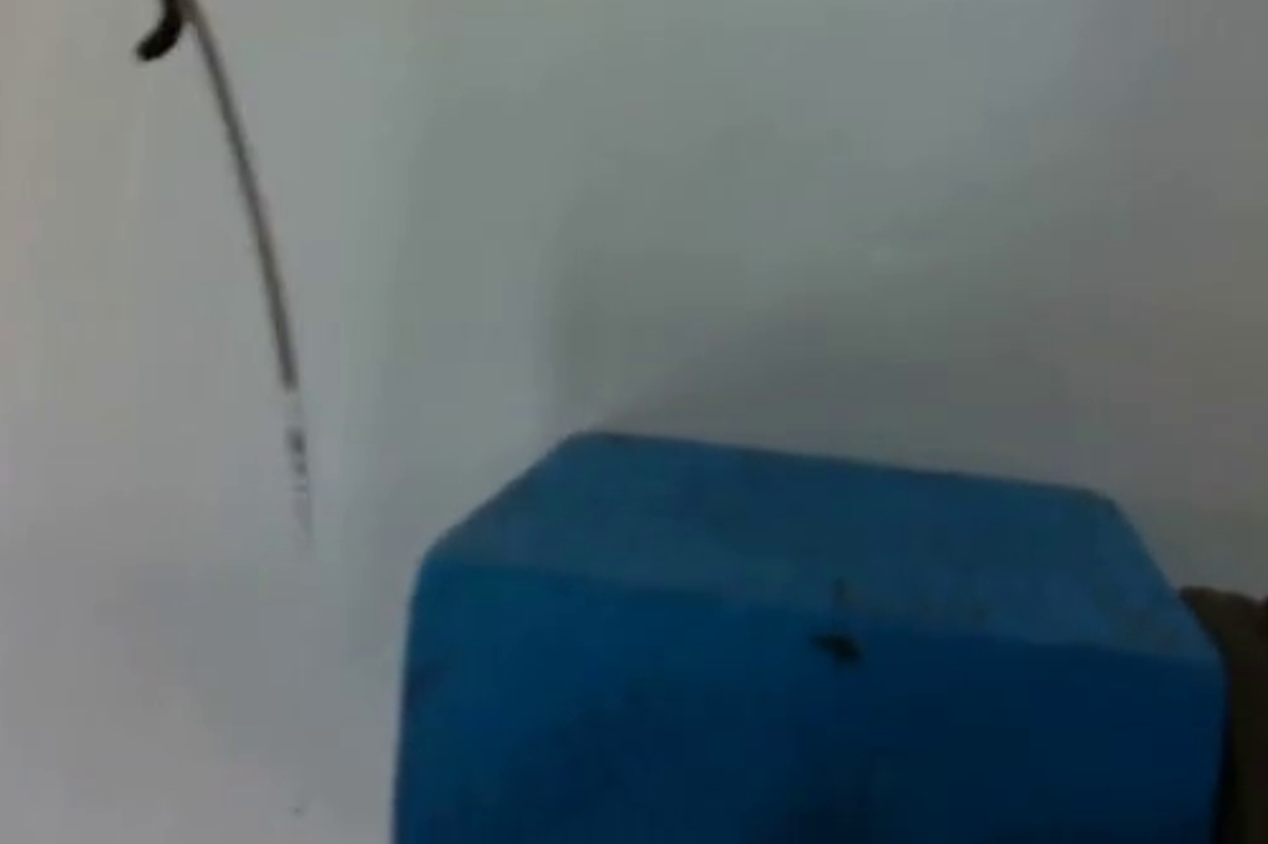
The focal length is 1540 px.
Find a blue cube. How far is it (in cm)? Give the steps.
Position in the image: (805, 660)
Endpoints: (407, 641), (1208, 641)
Size in the image = 1208 - 407 = 801 px
Real size: about 5.1 cm
Distance = focal length * real size / size in the image = 1540 * 5.1 / 801 = 9.8 cm
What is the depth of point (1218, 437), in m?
0.141
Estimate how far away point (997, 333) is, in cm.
14.4
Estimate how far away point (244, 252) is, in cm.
15.5
